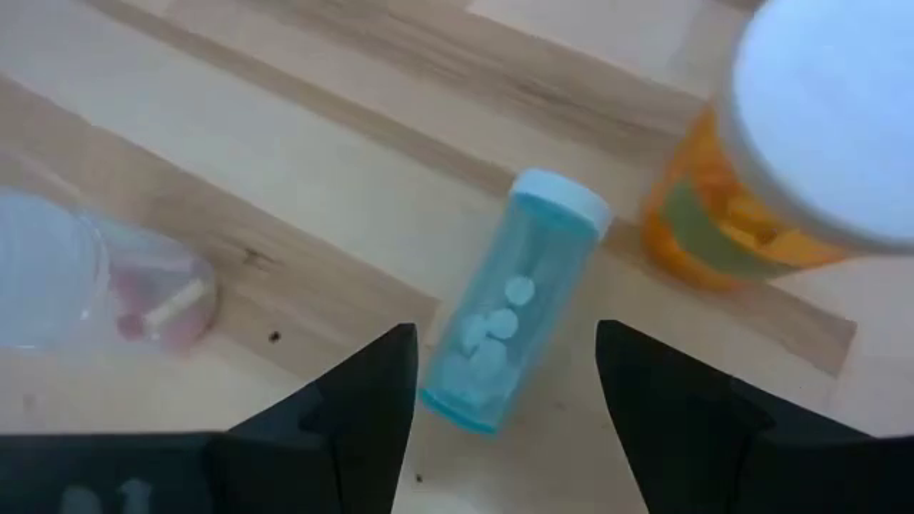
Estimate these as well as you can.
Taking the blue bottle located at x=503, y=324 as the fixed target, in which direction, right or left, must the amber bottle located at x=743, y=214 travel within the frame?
left
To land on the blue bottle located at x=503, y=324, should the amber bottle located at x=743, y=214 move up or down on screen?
down
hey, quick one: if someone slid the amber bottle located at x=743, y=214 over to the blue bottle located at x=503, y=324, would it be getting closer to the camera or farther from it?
farther
